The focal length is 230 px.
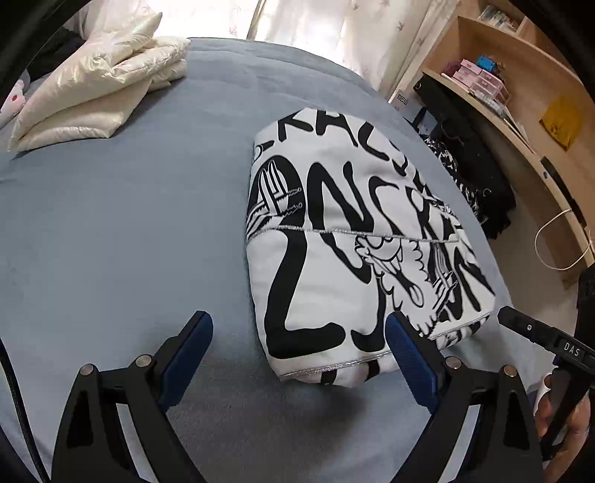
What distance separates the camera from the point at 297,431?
13.0cm

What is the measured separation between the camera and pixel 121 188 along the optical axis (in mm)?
189

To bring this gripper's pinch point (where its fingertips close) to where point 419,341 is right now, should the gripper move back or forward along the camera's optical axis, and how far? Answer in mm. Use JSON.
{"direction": "back", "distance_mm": 50}

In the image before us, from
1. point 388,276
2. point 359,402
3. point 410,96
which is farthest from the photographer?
point 410,96

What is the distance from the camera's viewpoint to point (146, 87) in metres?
0.24

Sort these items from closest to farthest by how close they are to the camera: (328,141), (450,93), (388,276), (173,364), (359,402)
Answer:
(173,364)
(359,402)
(388,276)
(328,141)
(450,93)

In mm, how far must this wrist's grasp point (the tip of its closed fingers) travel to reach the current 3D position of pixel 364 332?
53

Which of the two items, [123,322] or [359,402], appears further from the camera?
[359,402]

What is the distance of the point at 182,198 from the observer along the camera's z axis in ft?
0.68

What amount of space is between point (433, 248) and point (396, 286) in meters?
0.09

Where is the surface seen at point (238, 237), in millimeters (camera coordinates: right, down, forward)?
(-53, -11, 206)

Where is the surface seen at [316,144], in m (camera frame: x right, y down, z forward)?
(0.022, -0.116, 0.230)

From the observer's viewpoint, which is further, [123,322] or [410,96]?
[410,96]

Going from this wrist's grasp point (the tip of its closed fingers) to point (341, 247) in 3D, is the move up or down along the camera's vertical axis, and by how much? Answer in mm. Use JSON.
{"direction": "up", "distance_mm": 37}

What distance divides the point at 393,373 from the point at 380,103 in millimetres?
825

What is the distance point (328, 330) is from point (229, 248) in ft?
0.37

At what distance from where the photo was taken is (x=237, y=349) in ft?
0.51

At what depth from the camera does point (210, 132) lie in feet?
0.90

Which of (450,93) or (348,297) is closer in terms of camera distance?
(348,297)

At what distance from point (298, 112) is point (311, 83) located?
396mm

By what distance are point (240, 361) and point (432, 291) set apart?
0.664ft

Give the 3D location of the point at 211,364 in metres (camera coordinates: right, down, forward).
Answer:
(-0.061, 0.082, 0.142)

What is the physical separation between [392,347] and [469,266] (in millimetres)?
246

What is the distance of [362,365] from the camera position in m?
0.13

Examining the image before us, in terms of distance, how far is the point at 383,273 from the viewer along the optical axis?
0.19 metres

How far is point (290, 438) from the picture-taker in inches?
4.96

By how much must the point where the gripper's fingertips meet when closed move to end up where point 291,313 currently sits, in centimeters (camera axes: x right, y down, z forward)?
(-0.3, 0.7, 1.4)
